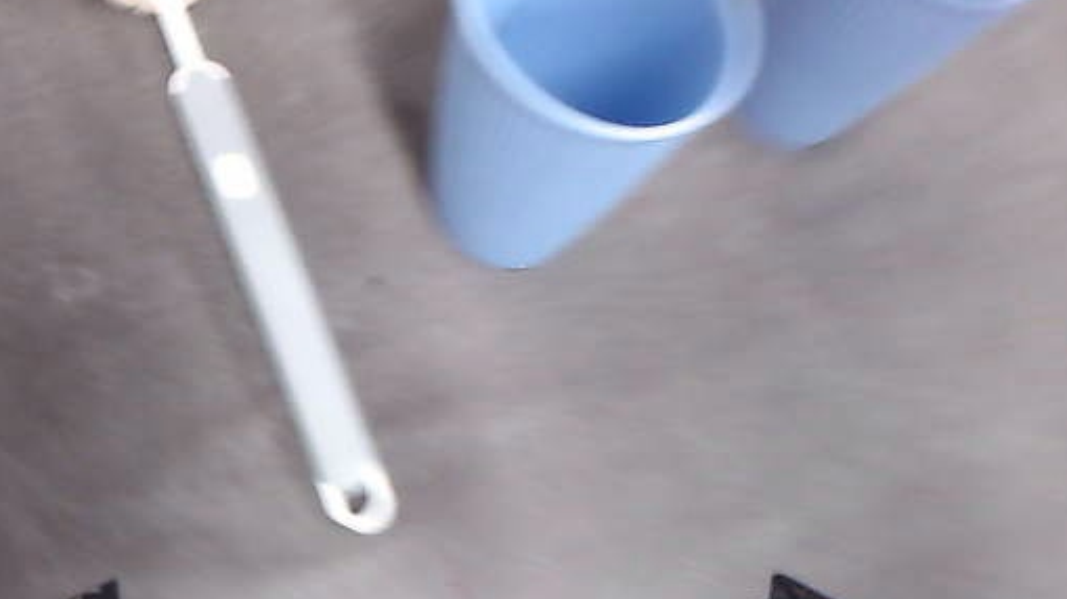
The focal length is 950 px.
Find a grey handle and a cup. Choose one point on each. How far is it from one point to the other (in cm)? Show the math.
Grey handle: pixel (355, 491), depth ≈ 30.9 cm
Cup: pixel (602, 32), depth ≈ 31.0 cm
Offset in the image plane ≈ 17.0 cm
Depth offset = 31.0 − 30.9 = 0.1 cm
Distance = √(offset in the image plane² + depth offset²) = √(17.0² + 0.1²) = 17.0 cm
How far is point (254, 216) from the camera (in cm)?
31.5
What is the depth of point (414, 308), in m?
0.336
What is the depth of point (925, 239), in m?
0.391
